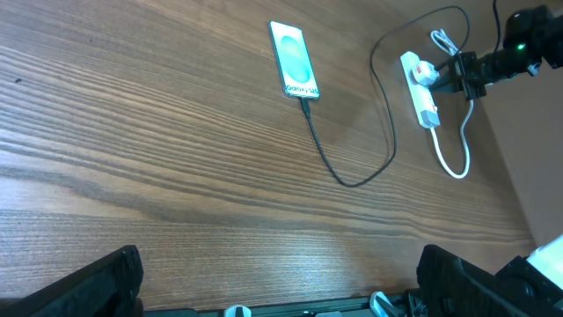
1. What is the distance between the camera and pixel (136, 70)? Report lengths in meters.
0.327
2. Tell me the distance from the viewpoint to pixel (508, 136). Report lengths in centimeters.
86.9
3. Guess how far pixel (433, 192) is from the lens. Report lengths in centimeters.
58.2
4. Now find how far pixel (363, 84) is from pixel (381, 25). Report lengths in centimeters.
25.4
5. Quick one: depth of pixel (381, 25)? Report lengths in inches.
28.6
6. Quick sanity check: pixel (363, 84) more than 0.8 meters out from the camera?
No.
